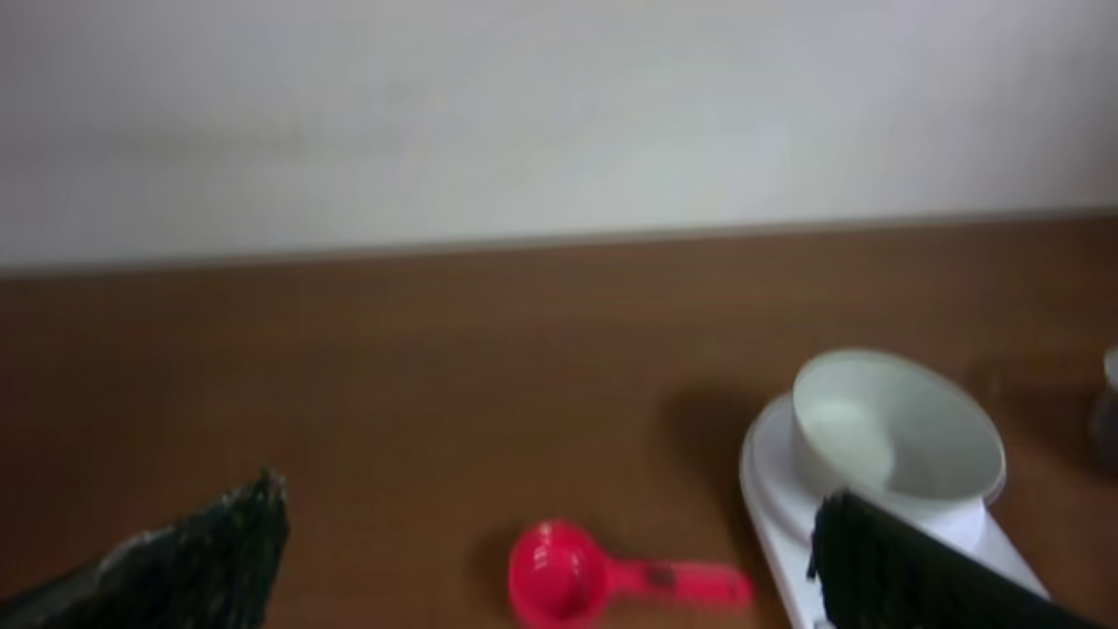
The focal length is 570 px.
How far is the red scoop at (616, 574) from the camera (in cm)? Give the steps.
Real size ≈ 14.8 cm
Endpoints: (509, 574), (741, 574)
Size in pixels = 741 − 509 = 232 px
Distance from the camera = focal length × real size ÷ size in pixels = 570 × 14.8 ÷ 232 = 36.4 cm
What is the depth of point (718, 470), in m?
0.420
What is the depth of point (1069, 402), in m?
0.481
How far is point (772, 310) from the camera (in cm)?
57.1
